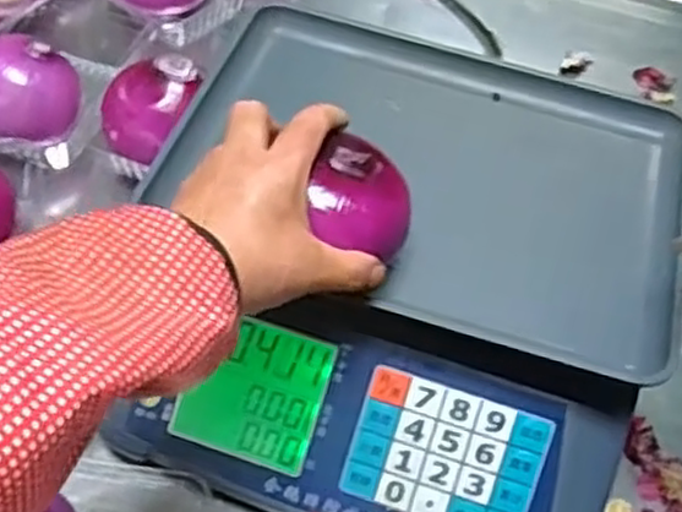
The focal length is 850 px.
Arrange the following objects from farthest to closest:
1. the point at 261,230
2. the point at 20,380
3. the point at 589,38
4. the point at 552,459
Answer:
the point at 589,38 > the point at 552,459 > the point at 261,230 > the point at 20,380

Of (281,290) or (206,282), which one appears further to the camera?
(281,290)

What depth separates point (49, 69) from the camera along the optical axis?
676 millimetres

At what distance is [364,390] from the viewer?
0.511 m

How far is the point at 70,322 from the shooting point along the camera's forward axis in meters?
0.285

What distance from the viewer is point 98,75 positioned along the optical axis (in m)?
0.740

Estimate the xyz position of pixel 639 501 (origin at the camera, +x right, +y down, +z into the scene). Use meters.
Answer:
(0.199, 0.163, 0.562)

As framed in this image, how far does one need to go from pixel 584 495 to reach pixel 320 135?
0.263 metres

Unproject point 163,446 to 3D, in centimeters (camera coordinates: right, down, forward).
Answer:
(-11.2, 12.0, 53.2)

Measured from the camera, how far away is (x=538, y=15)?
0.865 meters

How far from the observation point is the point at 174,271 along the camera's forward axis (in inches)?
13.64

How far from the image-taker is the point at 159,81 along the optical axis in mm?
665

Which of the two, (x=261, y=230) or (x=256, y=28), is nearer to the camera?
(x=261, y=230)

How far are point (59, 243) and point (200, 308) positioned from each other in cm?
6.1

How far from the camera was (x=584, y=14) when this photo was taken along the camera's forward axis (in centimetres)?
87.1

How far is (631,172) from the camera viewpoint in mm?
548

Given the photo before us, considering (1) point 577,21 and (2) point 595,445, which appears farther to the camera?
(1) point 577,21

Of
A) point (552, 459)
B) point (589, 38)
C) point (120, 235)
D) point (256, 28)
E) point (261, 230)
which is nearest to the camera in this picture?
point (120, 235)

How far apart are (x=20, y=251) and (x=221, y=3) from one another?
0.547 meters

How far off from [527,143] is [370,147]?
0.438ft

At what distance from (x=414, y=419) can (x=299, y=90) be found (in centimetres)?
24.1

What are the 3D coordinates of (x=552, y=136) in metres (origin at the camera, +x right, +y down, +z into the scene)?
(0.144, -0.081, 0.579)

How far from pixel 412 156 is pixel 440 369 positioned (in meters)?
0.140
